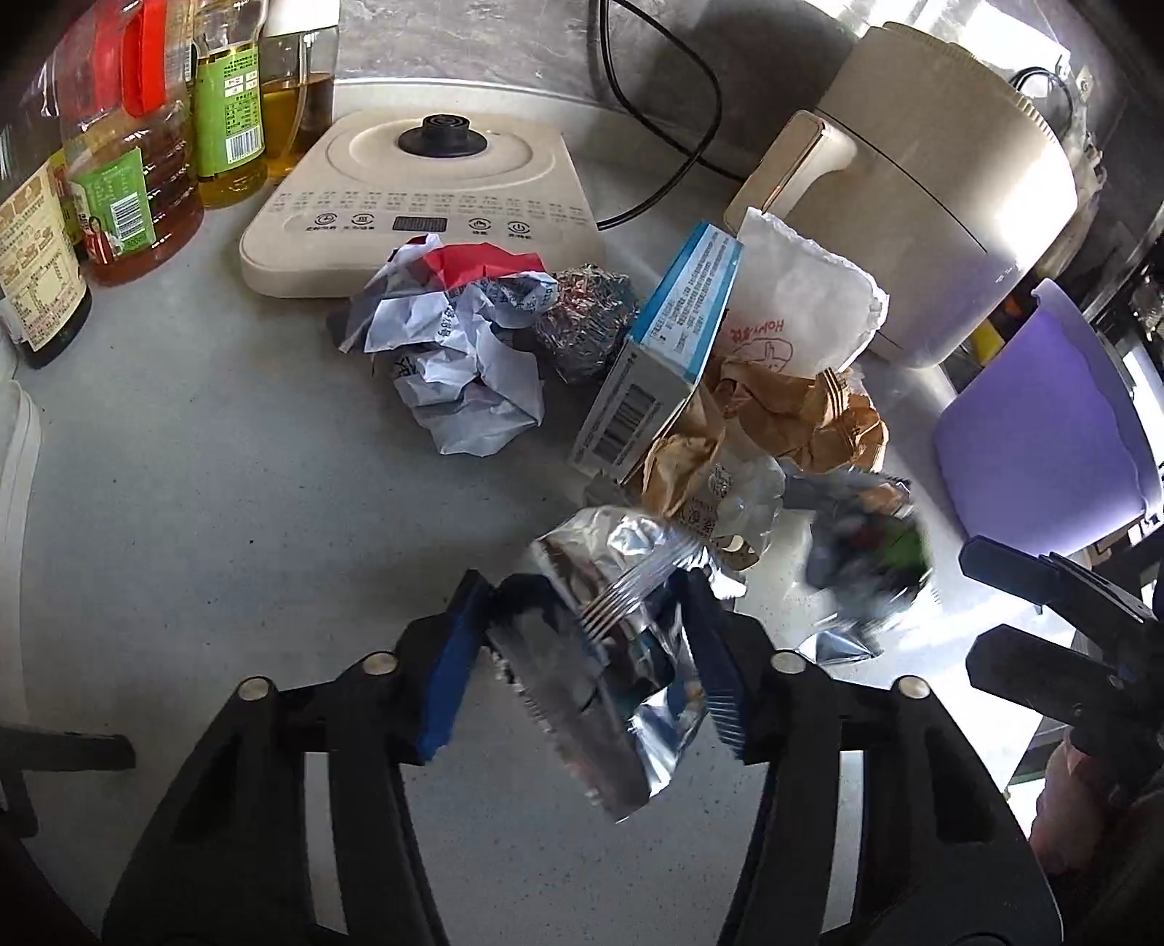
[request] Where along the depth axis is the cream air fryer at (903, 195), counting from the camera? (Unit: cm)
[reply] approximately 19.4 cm
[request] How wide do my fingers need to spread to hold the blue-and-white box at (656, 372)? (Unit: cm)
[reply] approximately 2.1 cm
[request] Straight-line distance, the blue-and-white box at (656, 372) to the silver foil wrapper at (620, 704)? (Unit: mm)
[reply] approximately 79 mm
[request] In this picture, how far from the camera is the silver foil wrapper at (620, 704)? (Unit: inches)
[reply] approximately 3.3 in
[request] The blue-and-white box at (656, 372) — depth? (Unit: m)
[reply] approximately 0.111 m
